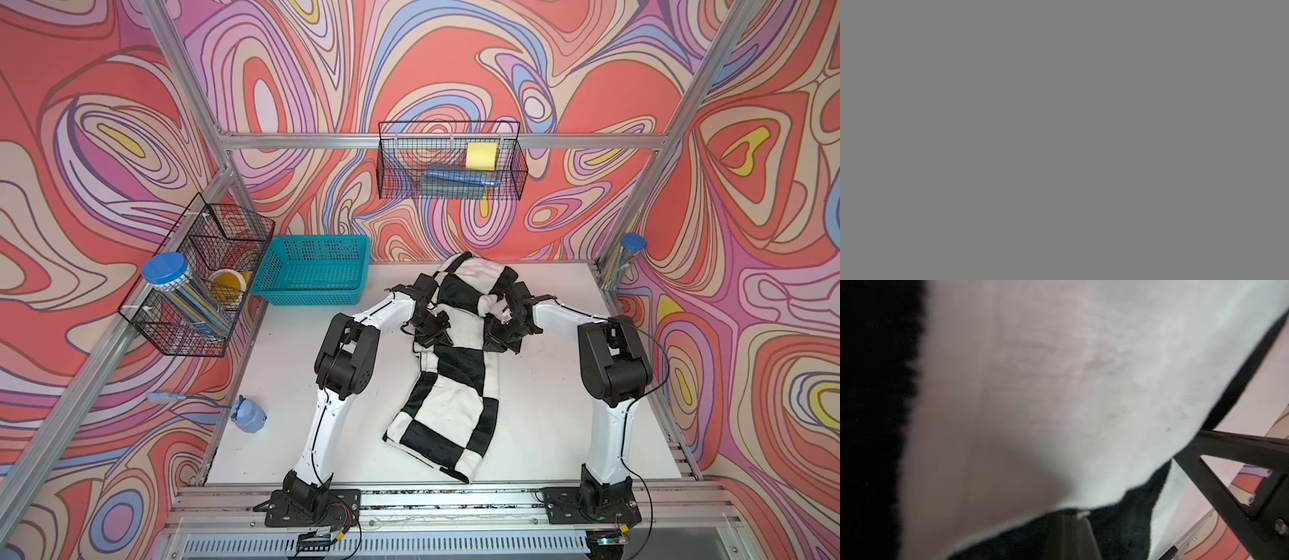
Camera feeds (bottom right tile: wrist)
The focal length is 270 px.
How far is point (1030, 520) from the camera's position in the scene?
0.099 m

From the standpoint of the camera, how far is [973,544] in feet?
0.294

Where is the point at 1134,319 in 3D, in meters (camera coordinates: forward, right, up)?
(0.062, 0.017, 0.023)

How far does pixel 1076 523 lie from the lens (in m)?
0.093

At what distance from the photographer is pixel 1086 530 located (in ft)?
0.294

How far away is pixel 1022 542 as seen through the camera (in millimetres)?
104

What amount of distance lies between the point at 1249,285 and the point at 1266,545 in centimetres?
13.9

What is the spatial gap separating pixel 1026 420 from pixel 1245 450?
0.473ft

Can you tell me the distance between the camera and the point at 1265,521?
16.2 centimetres

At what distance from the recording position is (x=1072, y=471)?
0.098 meters

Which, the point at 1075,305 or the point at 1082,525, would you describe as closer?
the point at 1075,305

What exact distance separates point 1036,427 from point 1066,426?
0.034 ft

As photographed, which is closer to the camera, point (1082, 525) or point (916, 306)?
point (916, 306)

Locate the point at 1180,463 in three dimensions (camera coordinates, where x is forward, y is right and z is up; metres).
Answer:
(0.170, 0.071, -0.024)

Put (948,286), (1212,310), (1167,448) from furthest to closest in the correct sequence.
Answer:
(1167,448)
(1212,310)
(948,286)

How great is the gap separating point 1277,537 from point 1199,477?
0.047 meters

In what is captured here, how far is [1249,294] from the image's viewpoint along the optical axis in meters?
0.080

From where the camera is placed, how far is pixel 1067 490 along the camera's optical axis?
103 mm

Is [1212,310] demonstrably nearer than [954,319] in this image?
No

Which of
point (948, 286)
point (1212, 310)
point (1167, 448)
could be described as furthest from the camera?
point (1167, 448)

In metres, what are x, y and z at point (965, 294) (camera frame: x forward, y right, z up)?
(0.046, -0.018, 0.021)

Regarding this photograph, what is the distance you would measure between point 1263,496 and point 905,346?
0.201 metres
